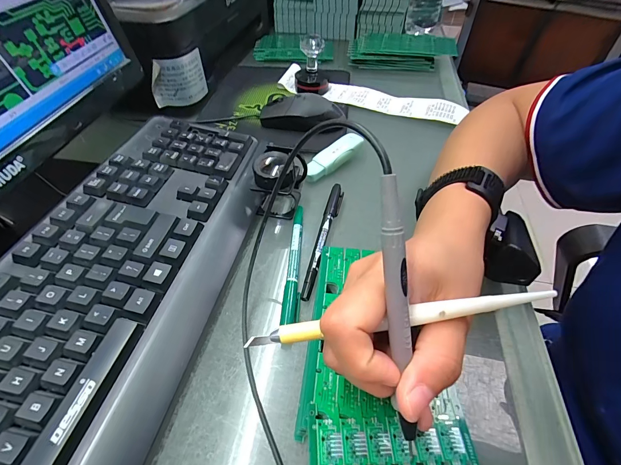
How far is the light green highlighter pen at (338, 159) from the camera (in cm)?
36.8
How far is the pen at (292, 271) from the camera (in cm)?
27.8
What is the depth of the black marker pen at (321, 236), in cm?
29.4
